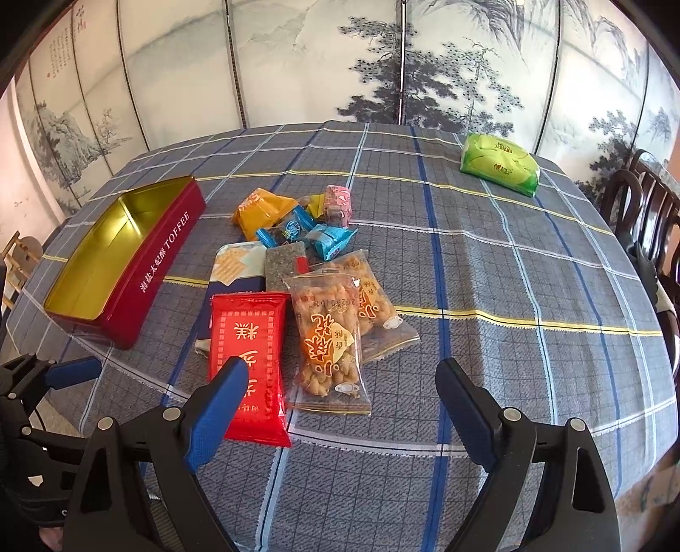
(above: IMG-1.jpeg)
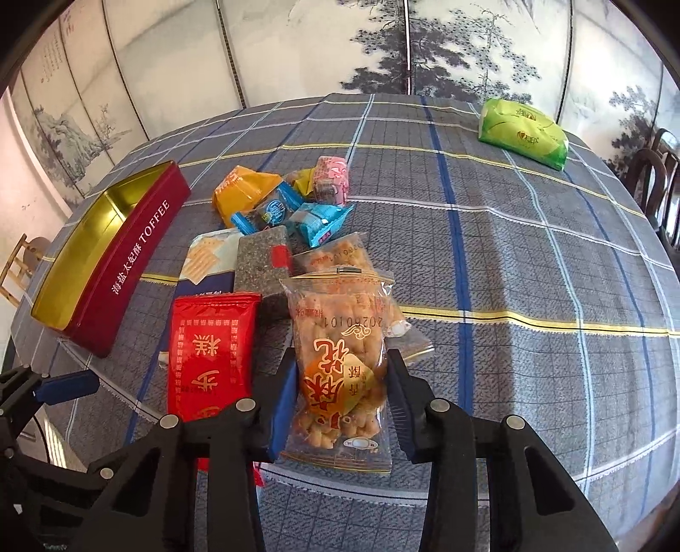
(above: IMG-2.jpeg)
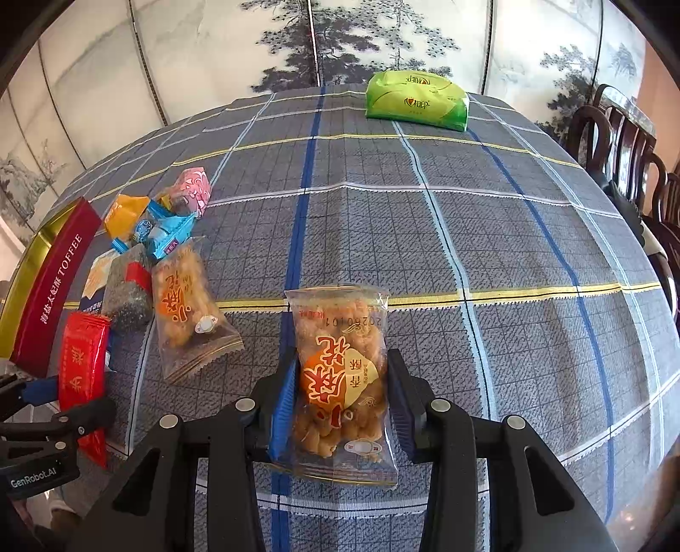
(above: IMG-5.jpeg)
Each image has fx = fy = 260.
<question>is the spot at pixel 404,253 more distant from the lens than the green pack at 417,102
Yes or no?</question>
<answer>no</answer>
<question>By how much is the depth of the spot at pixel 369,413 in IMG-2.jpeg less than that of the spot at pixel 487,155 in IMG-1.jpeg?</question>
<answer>8.7 inches</answer>
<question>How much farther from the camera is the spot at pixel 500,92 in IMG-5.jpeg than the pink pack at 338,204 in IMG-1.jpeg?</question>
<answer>10.9 inches</answer>
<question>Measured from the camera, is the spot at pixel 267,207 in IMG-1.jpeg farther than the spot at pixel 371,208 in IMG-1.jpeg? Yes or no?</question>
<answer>no</answer>
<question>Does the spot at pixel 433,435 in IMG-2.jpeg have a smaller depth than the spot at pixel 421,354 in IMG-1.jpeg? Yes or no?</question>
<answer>yes</answer>
